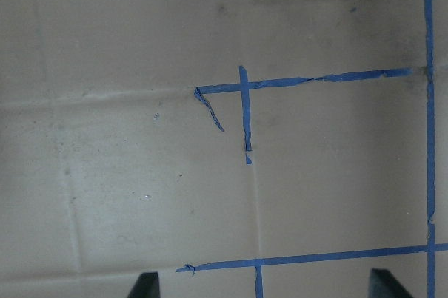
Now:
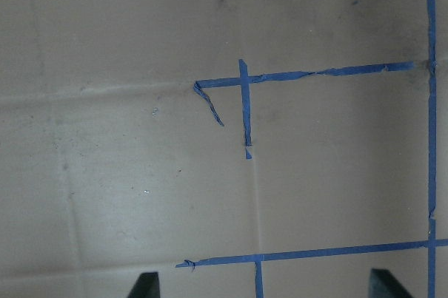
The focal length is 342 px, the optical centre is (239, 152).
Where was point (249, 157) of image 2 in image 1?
[249, 162]
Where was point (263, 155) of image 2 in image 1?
[263, 160]
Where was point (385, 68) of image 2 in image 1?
[383, 74]
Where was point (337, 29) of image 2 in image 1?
[336, 35]
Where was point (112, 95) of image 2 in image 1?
[113, 100]
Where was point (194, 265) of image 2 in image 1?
[194, 269]
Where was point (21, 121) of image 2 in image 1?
[23, 127]
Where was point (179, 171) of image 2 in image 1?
[180, 176]
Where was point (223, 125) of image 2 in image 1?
[223, 130]
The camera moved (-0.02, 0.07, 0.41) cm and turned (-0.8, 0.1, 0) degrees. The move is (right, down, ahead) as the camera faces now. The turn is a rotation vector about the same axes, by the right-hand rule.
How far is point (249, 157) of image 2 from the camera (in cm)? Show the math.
Match in image 1: (249, 162)
Lens distortion: small
Without the rotation = (249, 162) rotated by (0.8, -0.1, 0) degrees = (248, 157)
Shift in x = 248 − 249 = -1 px, too small to triangulate
Depth ≈ 45.1 cm
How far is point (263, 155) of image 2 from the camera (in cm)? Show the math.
Match in image 1: (263, 160)
Lens distortion: small
Without the rotation = (263, 160) rotated by (0.8, -0.1, 0) degrees = (262, 155)
Shift in x = 262 − 263 = -1 px, too small to triangulate
Depth ≈ 45.1 cm
